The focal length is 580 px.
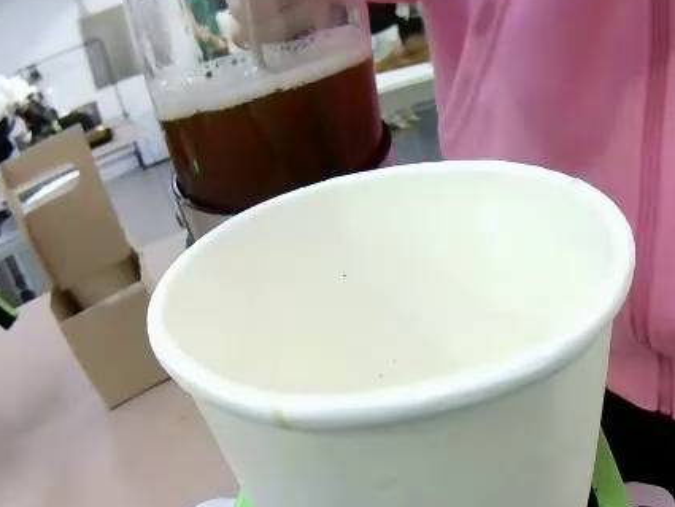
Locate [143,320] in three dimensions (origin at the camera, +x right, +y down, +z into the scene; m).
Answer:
(-0.162, 0.053, 0.462)

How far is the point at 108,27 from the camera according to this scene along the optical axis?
17.584 ft

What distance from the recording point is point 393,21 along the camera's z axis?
4163mm

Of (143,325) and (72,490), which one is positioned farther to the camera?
(143,325)

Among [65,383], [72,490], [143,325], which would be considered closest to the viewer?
[72,490]

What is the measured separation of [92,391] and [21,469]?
10.6 cm

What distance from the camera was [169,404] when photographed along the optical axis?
0.455 metres

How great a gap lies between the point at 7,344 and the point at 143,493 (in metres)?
0.419

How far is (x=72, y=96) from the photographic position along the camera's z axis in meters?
5.372

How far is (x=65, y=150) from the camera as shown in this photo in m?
0.465

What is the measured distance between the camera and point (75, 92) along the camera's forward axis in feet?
17.650

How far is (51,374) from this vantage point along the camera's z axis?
1.819ft

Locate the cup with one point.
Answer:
(399, 379)

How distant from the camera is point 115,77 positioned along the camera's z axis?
5.540m

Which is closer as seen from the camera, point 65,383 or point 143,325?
point 143,325

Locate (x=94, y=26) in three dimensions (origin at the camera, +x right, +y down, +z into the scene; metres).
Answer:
(-2.520, -2.338, 5.283)

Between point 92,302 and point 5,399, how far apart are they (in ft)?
0.502

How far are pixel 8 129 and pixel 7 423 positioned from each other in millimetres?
1795
